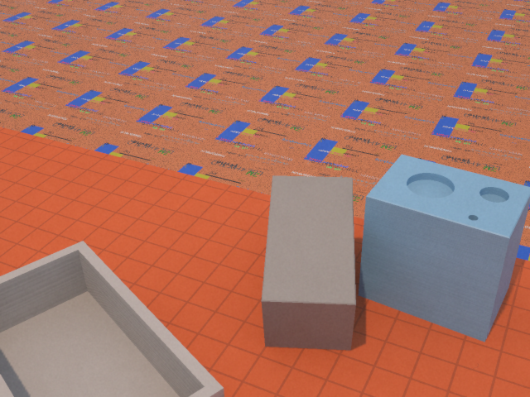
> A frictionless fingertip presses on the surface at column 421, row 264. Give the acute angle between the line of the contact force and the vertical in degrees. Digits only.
90
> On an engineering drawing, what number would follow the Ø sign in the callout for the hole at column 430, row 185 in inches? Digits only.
1
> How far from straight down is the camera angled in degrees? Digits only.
56
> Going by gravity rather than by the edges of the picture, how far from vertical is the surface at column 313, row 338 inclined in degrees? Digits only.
14
